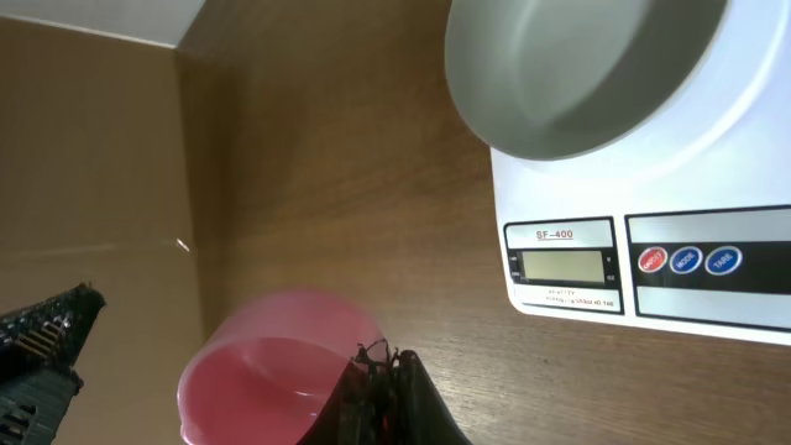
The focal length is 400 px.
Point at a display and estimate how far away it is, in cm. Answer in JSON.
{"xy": [550, 265], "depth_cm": 24.8}
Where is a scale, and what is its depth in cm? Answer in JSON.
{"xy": [640, 146], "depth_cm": 19.3}
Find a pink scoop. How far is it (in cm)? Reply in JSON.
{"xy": [262, 375], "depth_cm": 12.4}
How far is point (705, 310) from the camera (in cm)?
19.4
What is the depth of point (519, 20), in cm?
22.2
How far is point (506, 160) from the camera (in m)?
0.261
